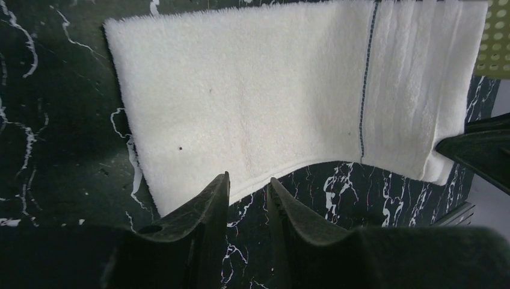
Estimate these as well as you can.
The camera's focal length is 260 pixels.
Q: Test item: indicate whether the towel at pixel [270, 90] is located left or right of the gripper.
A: Pretty sure it's right.
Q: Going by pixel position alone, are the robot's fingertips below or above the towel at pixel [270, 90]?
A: The robot's fingertips appear below the towel at pixel [270, 90] in the image.
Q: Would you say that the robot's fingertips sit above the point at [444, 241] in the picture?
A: Yes.
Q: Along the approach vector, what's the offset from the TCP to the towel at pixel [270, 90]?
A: 11.3 centimeters from the fingertips.
